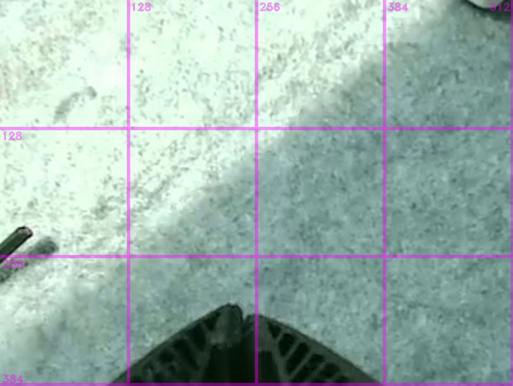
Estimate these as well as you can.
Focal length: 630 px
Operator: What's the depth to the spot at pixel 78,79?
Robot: 18.2 centimetres
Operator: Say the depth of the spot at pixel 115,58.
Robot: 18.0 centimetres
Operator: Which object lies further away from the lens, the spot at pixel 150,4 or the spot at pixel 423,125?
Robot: the spot at pixel 150,4
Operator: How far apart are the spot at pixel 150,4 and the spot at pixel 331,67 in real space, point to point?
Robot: 5.6 centimetres
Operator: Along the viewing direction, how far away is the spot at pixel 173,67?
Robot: 17.5 centimetres
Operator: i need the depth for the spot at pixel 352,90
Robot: 16.0 centimetres
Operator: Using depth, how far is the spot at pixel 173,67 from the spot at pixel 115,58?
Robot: 1.8 centimetres
